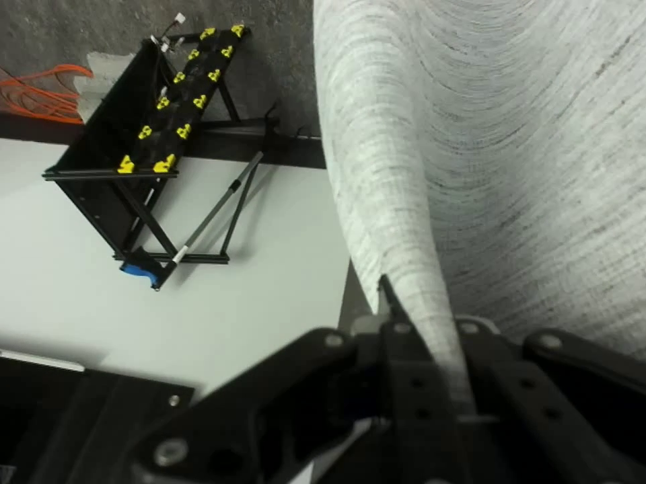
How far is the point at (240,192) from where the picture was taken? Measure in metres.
around 1.78 m
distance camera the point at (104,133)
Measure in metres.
around 1.48 m
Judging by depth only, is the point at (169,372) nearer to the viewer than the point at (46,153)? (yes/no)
yes
